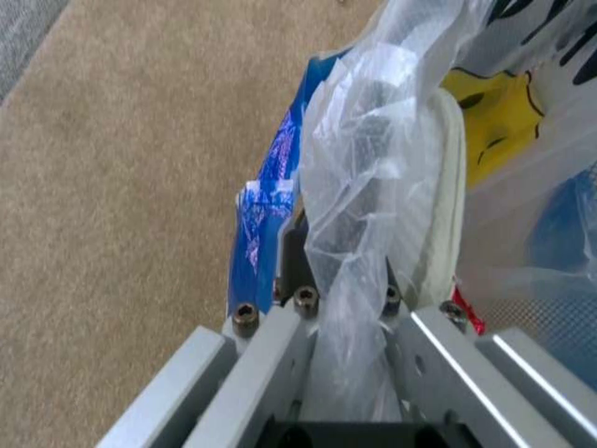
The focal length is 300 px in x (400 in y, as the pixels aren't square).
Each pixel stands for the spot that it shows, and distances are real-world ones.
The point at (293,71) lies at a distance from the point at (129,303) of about 336 millimetres.
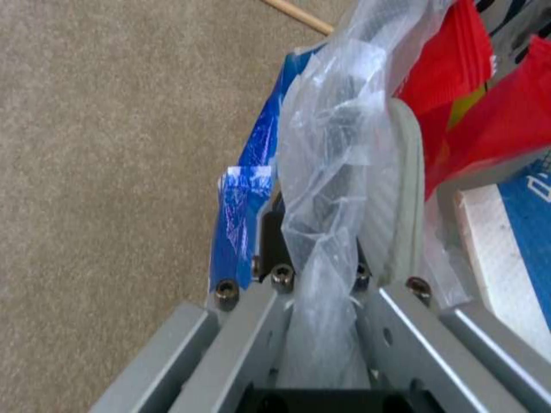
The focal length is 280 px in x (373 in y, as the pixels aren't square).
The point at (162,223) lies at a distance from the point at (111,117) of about 141 millimetres.
